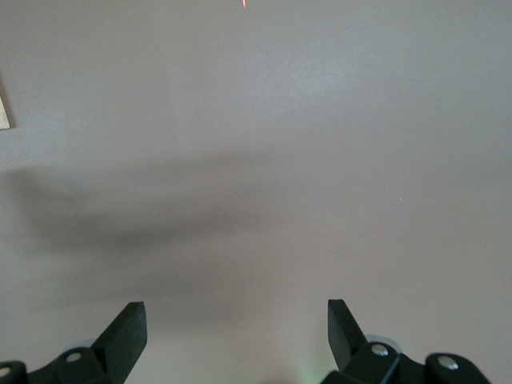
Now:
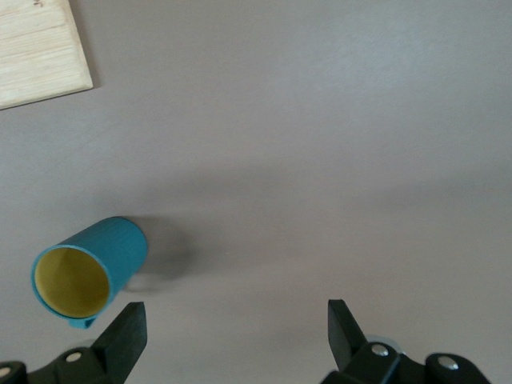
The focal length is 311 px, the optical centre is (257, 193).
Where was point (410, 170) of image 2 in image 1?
[221, 196]
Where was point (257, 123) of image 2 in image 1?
[121, 160]
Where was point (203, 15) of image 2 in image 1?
[83, 88]
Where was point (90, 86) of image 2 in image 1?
[7, 127]
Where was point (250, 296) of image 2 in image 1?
[120, 273]
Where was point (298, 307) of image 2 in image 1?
[153, 282]
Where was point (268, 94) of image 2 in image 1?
[127, 142]
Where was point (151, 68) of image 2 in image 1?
[49, 119]
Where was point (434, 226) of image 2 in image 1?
[239, 233]
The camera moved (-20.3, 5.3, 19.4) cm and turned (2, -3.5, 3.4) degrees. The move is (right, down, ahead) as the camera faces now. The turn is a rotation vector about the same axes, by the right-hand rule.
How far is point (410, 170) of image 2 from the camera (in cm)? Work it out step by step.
Match in image 1: (221, 196)
Lens distortion: small
Corrected for the turn = (221, 196) rotated by (-2, 3.5, -3.4) degrees = (241, 208)
Disparity in x = 241 - 410 = -169 px
Pixels from centre = 241 - 257 = -16 px
Depth = (focal length * move right - pixels from centre * move ahead) / disparity = (311 * (-20.3) - (-16) * 19.4) / (-169) = (-6313.3 - (-310.4)) / (-169) = -6002.9 / (-169) = 35.5 cm
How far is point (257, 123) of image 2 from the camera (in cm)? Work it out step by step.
Match in image 1: (121, 160)
Lens distortion: small
Corrected for the turn = (121, 160) rotated by (-2, 3.5, -3.4) degrees = (142, 179)
Disparity in x = 142 - 257 = -115 px
Pixels from centre = 142 - 257 = -115 px
Depth = (focal length * move right - pixels from centre * move ahead) / disparity = (311 * (-20.3) - (-115) * 19.4) / (-115) = (-6313.3 - (-2231)) / (-115) = -4082.3 / (-115) = 35.5 cm
